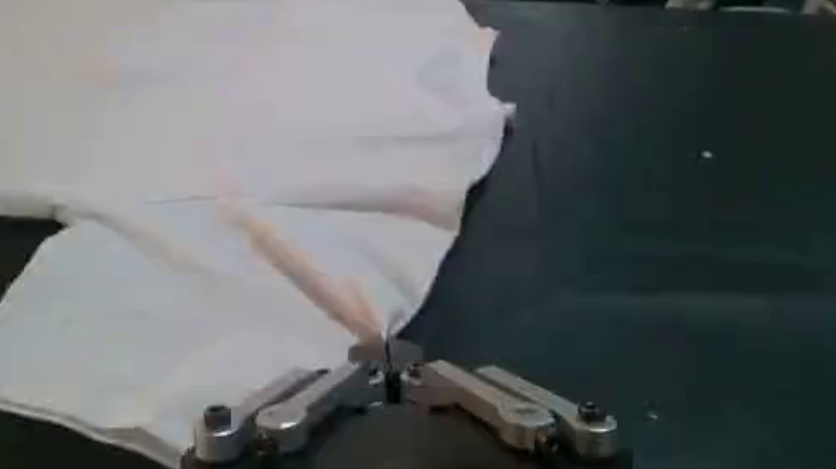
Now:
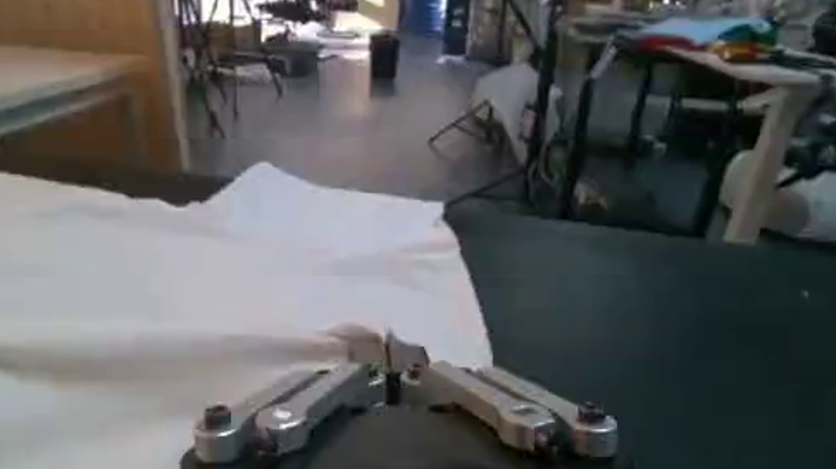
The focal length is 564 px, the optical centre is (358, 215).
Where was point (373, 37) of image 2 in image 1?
out of view
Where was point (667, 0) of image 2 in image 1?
out of view
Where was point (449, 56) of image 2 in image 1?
out of view
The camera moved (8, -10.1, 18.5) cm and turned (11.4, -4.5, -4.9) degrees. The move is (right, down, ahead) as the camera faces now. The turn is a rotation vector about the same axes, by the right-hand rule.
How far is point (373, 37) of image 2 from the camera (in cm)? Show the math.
In image 1: out of view, so can't triangulate
Depth by eye: about 523.1 cm
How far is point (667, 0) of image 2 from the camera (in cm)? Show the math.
In image 1: out of view, so can't triangulate
Depth by eye: about 358.1 cm
